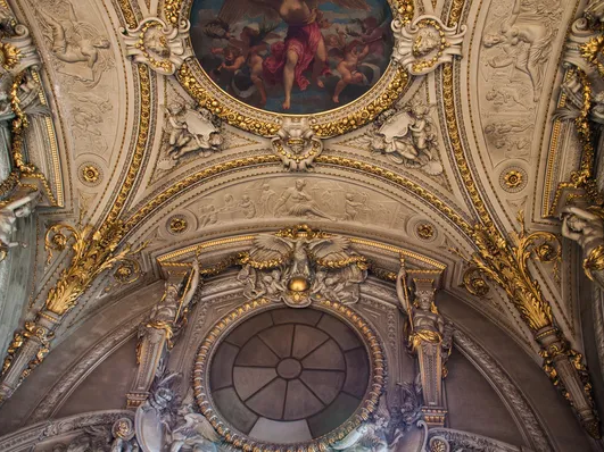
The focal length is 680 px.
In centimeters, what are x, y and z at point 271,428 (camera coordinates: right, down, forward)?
(-40, 262, 874)

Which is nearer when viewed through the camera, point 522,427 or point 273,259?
point 522,427

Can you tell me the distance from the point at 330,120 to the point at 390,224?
6.09 feet

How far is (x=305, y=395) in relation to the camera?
903 cm

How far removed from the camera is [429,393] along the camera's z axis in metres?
8.45

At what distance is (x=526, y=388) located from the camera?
8.75 m

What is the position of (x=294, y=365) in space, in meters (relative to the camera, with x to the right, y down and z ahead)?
(-0.11, 1.92, 9.34)

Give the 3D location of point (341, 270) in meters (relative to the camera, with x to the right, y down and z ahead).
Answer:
(0.60, 0.68, 10.25)

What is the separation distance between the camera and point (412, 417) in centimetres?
822

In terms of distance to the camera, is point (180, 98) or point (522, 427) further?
point (180, 98)

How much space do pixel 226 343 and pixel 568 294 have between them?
4703 mm

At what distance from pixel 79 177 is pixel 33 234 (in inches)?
41.8

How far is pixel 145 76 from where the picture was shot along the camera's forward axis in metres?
9.74

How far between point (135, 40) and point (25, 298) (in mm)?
3864

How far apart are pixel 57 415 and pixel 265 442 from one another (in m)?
2.68

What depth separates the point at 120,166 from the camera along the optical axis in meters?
10.1

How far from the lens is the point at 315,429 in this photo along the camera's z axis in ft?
28.5

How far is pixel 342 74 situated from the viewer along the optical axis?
9935 millimetres

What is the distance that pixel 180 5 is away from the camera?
9.25m

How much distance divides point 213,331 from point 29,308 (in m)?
2.53
